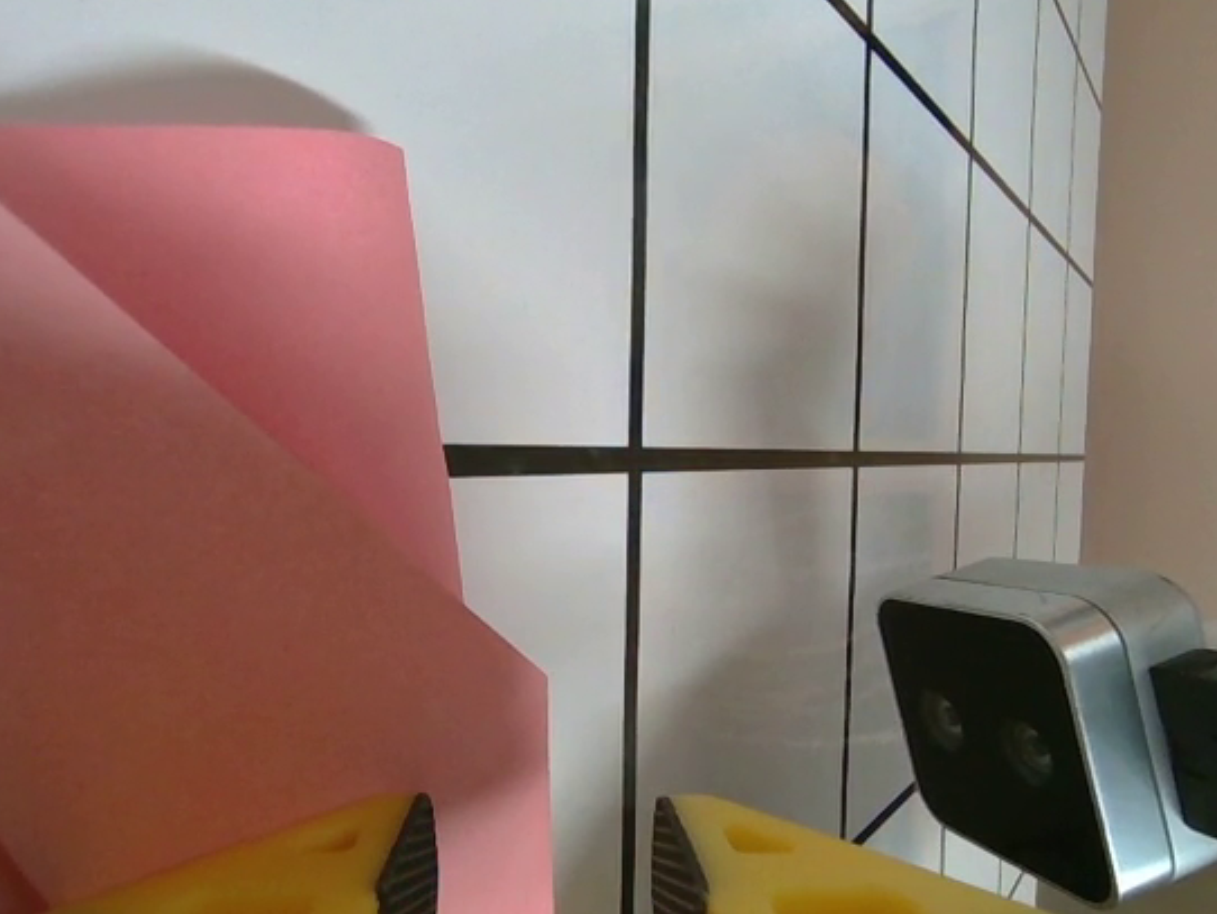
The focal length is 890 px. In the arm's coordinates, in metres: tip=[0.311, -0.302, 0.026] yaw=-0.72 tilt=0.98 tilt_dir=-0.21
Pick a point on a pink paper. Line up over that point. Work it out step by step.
Pink paper: pixel (162, 656)
Where the gripper would land: (459, 807)
Error right in the image ≈ -0.035 m
Error up in the image ≈ 0.024 m
Image right, in the arm's axes = (cos(yaw), sin(yaw)) = (cos(-0.72), sin(-0.72)) = (0.752, -0.659)
Image up, in the arm's axes = (-sin(yaw), cos(yaw)) = (0.659, 0.752)
Move = error right × image right + error up × image up = -0.035 × (0.752, -0.659) + 0.024 × (0.659, 0.752) = (-0.011, 0.041) m
Goal = tip + move = (0.311, -0.302) + (-0.011, 0.041) = (0.300, -0.261) m
Distance to move = √((-0.011)² + 0.041²) = 0.042 m
Lined up to begin with (within 0.02 m)? 0.042 ≥ 0.02, so no
